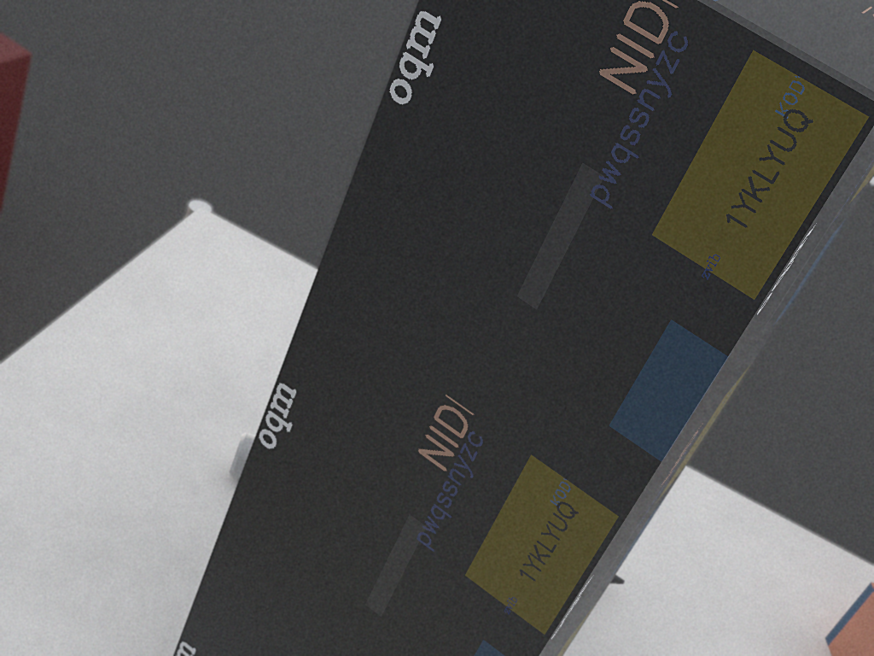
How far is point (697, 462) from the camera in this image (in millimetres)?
2984

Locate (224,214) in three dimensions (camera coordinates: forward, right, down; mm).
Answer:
(3087, -513, -272)

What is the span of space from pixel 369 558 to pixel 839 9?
0.13 m

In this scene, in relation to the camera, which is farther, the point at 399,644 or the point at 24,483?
the point at 24,483

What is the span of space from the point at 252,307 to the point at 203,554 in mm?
116

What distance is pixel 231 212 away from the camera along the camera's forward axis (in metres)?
3.11

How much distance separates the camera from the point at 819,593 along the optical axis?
43.0 cm

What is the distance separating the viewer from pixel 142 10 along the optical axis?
3.77m

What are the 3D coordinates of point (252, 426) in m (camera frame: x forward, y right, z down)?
(0.395, -0.057, 0.030)

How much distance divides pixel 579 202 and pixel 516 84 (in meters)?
0.02

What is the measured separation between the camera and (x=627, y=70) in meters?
0.18

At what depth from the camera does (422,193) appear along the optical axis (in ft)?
0.67

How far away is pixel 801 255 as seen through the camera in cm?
19.7

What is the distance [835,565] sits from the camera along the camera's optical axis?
44.5 centimetres

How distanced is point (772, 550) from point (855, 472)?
2.92 meters

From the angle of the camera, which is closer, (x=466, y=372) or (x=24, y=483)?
(x=466, y=372)

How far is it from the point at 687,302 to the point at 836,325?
3.77 meters

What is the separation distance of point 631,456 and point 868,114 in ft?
0.22

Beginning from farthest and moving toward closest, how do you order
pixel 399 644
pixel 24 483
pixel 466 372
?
pixel 24 483 → pixel 399 644 → pixel 466 372

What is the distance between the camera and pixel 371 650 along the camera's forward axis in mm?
250

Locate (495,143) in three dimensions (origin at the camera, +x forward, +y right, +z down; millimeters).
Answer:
(196, 9, -28)

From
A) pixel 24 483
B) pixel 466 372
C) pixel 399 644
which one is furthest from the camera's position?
pixel 24 483
